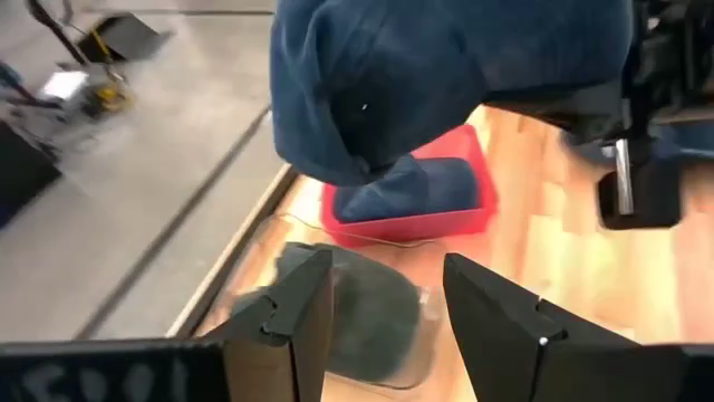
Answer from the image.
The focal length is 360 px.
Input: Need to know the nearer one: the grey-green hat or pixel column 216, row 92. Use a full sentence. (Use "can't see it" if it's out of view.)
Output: Between the grey-green hat and pixel column 216, row 92, the one more in the foreground is the grey-green hat.
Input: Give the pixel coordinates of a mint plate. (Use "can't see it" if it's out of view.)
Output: can't see it
